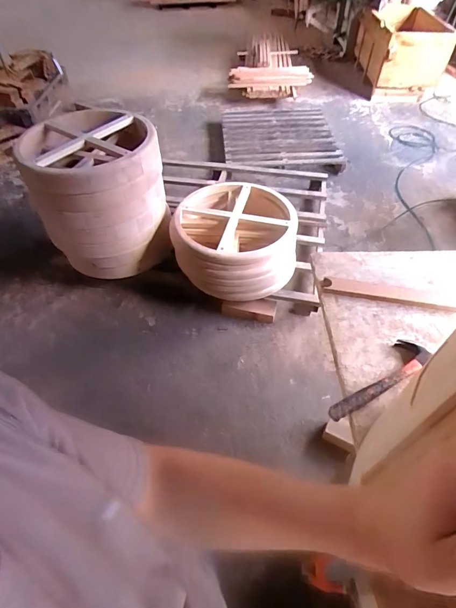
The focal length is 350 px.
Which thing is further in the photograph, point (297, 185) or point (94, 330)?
point (297, 185)

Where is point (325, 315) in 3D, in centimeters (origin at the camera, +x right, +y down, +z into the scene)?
(24.4, 2.8, 88.6)

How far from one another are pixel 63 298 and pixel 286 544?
1777 mm

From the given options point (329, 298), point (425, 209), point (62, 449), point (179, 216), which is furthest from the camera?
point (425, 209)

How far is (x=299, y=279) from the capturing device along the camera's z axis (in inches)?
77.27

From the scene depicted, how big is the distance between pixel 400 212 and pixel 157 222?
5.450 feet

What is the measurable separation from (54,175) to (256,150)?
167.8cm

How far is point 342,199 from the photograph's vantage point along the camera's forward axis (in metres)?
2.521

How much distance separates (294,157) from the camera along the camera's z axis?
2.613m

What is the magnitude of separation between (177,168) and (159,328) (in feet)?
4.318

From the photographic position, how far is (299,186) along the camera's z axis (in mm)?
2471

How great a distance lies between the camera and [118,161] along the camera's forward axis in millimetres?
1331

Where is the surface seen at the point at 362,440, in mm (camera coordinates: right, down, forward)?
(256, 259, 674)

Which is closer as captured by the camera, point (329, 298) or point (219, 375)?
point (329, 298)

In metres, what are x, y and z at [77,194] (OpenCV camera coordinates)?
(-0.568, -0.412, 1.335)

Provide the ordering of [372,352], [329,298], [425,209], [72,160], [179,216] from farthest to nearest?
[425,209] → [179,216] → [72,160] → [329,298] → [372,352]

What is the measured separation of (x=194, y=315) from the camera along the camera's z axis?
70.71 inches

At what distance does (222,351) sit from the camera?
1697 millimetres

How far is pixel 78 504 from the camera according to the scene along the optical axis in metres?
0.276

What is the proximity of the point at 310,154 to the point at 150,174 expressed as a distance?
1.657 m

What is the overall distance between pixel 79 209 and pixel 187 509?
4.265 feet

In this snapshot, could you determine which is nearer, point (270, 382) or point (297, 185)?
point (270, 382)

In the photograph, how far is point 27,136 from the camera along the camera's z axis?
5.009 feet
